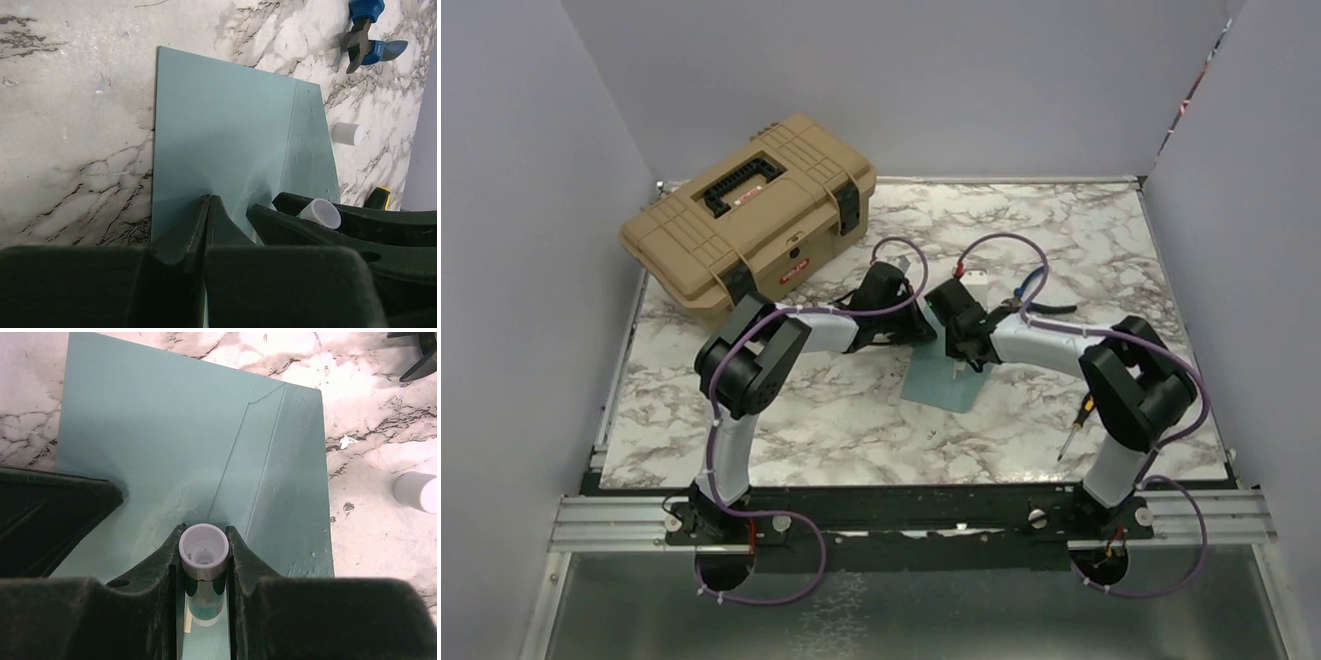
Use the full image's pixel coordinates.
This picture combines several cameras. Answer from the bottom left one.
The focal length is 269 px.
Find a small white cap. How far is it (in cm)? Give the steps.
Location: (417, 491)
Edges: (413, 508), (418, 472)
Span in the image = sqrt((418 - 413)^2 + (508 - 472)^2) = 36 px
Real span ≈ 1.9 cm
Depth = focal length * real span / span in the image = 269 * 1.9 / 36 = 14.2 cm
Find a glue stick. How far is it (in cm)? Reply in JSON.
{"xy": [203, 553], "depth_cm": 10.8}
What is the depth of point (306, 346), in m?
0.14
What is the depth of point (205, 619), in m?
0.14
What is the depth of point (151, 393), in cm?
13.7
